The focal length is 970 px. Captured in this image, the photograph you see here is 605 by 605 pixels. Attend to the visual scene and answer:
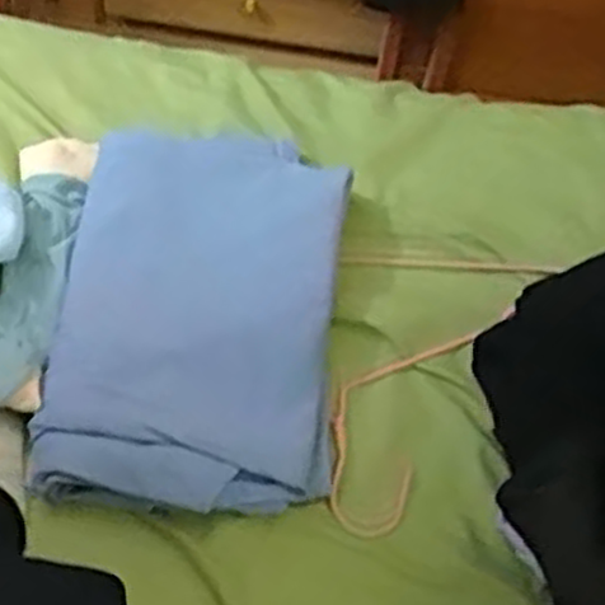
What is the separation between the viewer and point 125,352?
0.584m

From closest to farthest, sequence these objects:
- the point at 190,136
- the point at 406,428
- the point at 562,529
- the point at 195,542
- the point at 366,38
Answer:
the point at 562,529 < the point at 195,542 < the point at 406,428 < the point at 190,136 < the point at 366,38

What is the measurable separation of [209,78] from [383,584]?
384 millimetres

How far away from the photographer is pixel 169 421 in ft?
1.787

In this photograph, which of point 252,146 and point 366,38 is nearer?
point 252,146

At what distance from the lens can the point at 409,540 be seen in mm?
558

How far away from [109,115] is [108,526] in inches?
12.09

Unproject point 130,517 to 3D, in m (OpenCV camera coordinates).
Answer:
(-0.098, 0.123, 0.544)

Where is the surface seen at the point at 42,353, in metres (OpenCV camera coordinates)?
(-0.158, 0.031, 0.581)

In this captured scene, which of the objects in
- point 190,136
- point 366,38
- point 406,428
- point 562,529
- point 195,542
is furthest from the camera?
point 366,38

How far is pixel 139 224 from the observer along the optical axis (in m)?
0.640

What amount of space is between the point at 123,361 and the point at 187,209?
0.120m

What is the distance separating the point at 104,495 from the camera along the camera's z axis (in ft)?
1.751

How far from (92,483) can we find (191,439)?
6.0 centimetres

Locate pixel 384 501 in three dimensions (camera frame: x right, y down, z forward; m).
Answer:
(0.048, 0.117, 0.568)

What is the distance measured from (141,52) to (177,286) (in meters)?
0.219

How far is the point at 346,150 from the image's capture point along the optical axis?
0.681m

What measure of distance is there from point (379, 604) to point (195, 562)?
106 mm

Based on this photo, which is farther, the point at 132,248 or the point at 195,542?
the point at 132,248

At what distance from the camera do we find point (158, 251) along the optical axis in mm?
633

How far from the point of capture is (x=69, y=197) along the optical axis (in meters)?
0.650

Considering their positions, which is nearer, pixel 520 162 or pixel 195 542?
pixel 195 542

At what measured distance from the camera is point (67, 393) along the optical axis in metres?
0.558
